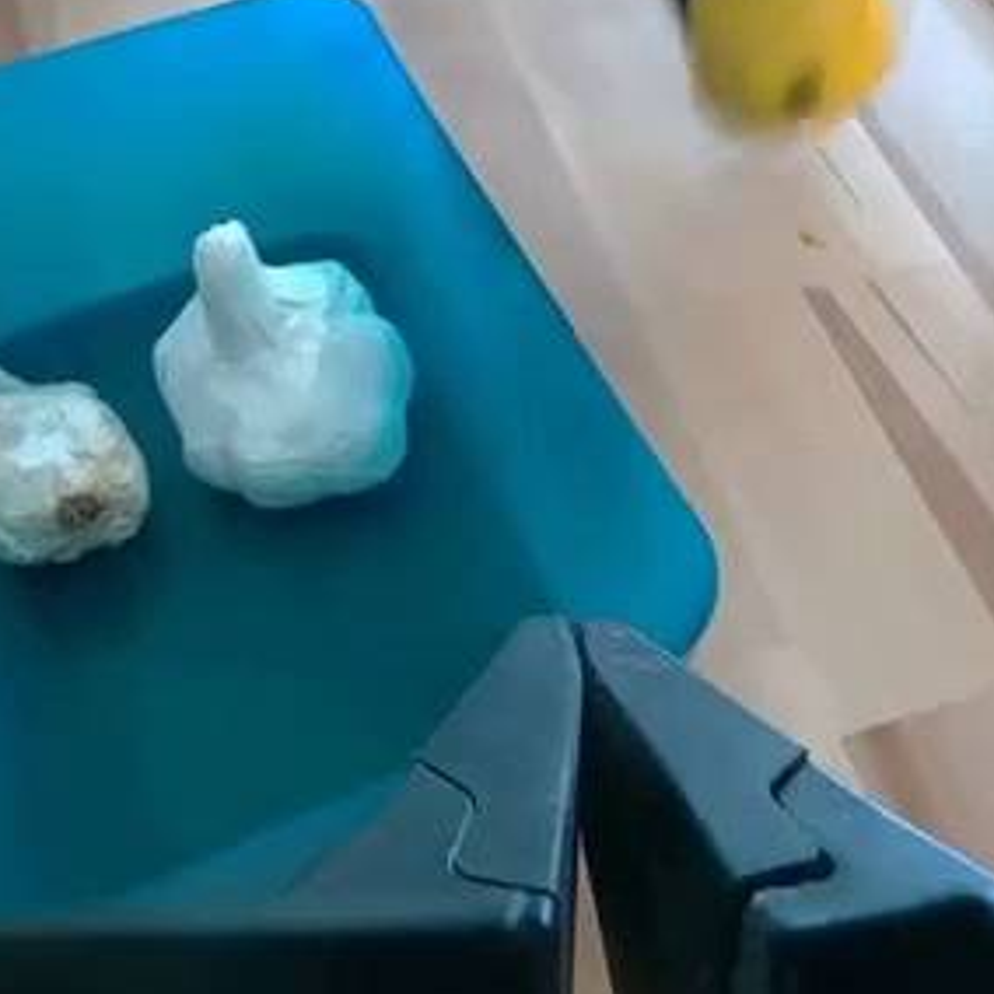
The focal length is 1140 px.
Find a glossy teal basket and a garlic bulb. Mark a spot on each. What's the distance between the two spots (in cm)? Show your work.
Glossy teal basket: pixel (162, 701), depth ≈ 23.4 cm
Garlic bulb: pixel (54, 481), depth ≈ 22.4 cm
Difference across the image ≈ 4.9 cm
Depth difference = 23.4 − 22.4 = 1.0 cm
Straight-line distance = √(difference across the image² + depth difference²) = √(4.9² + 1.0²) = 5.0 cm
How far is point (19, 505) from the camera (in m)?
0.224
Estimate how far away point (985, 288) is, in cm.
29.4
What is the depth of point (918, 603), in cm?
24.5
